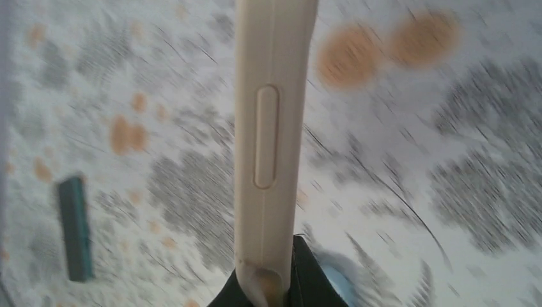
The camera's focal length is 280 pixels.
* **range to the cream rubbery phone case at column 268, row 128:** 4.9 cm
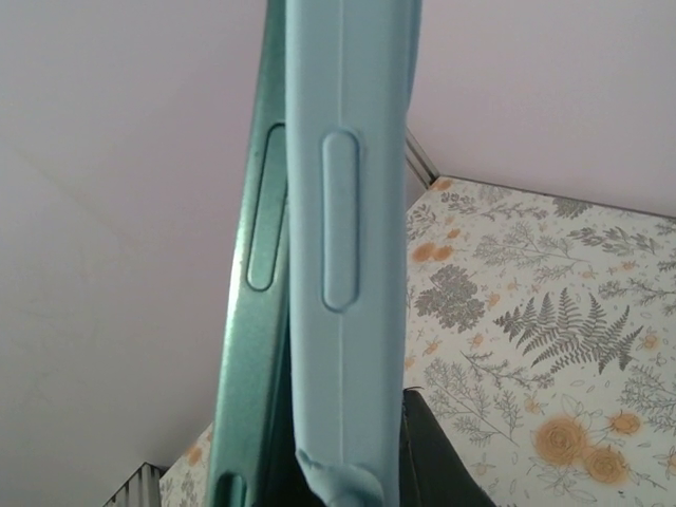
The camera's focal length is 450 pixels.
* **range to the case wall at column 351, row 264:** 5.1 cm
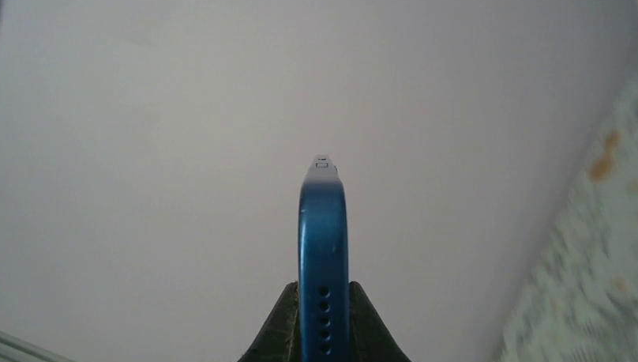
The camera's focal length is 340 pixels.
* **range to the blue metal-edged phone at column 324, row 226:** 6.8 cm
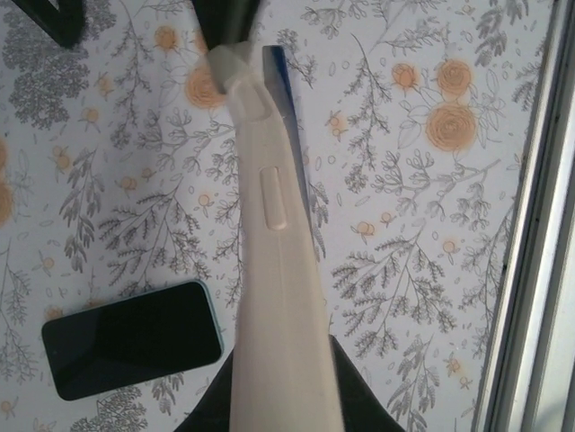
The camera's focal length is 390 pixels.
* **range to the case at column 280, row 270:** 6.3 cm
